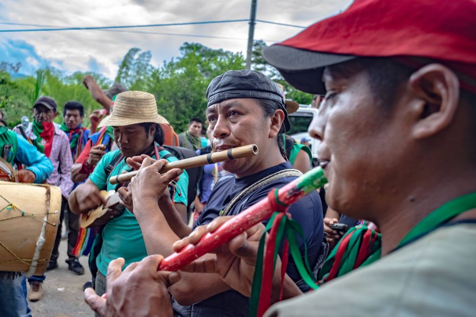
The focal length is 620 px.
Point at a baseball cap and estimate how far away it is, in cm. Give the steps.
Pixel: (245, 89)
Opposite edges: (210, 81), (282, 98)
Size in pixels = √((282 - 210)² + (98 - 81)²) = 74 px
True size ≈ 21.6 cm
Depth = focal length · true size / size in pixels = 620 · 21.6 / 74 = 181.0 cm
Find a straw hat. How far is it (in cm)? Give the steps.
Pixel: (133, 110)
Opposite edges: (99, 123), (156, 106)
Size in pixels = √((156 - 99)² + (123 - 106)²) = 59 px
True size ≈ 24.6 cm
Depth = focal length · true size / size in pixels = 620 · 24.6 / 59 = 258.5 cm
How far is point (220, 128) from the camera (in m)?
1.800
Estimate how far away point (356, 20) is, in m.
1.131
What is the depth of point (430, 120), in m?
1.085
